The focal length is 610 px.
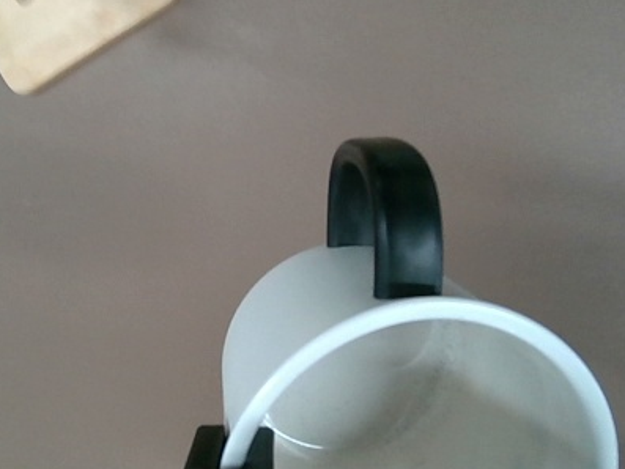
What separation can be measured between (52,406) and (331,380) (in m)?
0.44

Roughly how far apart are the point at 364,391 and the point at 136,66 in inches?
14.35

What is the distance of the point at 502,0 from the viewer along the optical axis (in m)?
0.46

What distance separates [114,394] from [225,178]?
227 millimetres

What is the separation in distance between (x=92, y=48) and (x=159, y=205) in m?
0.13

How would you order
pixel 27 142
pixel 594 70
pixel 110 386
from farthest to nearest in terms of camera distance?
pixel 110 386 → pixel 27 142 → pixel 594 70

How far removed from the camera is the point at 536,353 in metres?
0.15

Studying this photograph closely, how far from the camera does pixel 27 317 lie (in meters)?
0.53

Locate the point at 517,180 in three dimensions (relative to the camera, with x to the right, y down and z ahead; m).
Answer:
(0.157, -0.042, 0.482)

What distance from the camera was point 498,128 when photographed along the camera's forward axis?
1.557 feet

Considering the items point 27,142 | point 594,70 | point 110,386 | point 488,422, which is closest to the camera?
point 488,422

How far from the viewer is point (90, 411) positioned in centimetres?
54.8

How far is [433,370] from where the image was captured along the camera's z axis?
20.3 centimetres

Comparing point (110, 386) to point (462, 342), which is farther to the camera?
point (110, 386)

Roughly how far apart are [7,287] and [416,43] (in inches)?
15.86

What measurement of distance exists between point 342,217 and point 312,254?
15mm

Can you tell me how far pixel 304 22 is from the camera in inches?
18.30

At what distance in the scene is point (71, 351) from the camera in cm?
53.6

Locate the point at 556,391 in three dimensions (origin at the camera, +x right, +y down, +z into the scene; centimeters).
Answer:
(6.0, 3.9, 15.3)

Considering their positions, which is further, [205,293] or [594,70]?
[205,293]

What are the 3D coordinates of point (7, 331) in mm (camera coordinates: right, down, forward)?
(-279, 88, 535)

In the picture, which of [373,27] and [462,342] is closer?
[462,342]

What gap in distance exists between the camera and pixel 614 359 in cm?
50.9
